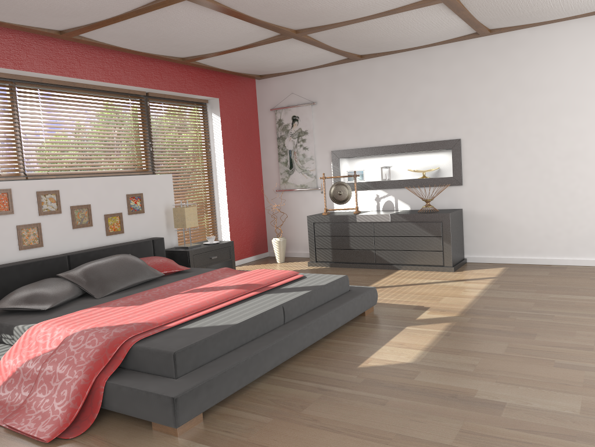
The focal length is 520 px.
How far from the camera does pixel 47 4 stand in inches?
134

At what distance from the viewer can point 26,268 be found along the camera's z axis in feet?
13.0

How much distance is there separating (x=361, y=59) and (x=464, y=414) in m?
4.55

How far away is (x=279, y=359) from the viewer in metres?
2.86

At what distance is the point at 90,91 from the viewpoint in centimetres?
502

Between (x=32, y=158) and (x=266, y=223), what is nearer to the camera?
(x=32, y=158)

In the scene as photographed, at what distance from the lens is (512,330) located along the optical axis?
3.34 metres

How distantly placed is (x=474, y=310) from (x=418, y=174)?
105 inches

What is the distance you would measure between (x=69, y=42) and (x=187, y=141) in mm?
1810

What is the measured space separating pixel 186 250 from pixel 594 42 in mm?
4415

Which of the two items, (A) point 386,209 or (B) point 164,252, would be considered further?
(A) point 386,209

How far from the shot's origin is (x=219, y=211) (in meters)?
6.53

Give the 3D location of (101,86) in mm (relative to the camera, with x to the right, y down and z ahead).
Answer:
(-1930, -1351, 5086)

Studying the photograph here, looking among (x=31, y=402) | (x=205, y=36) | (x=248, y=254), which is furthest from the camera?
(x=248, y=254)

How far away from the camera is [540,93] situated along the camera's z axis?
5.20 meters

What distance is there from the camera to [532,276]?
4834 mm

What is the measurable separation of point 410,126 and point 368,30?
5.19 ft

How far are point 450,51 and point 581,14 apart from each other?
4.28ft

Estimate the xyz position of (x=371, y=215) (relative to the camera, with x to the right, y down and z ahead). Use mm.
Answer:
(814, -87, 5708)

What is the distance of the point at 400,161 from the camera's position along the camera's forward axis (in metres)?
6.31

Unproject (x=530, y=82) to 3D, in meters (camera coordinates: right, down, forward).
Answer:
(2.37, -1.42, 5.23)

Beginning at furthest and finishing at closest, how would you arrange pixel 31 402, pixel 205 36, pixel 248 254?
pixel 248 254
pixel 205 36
pixel 31 402
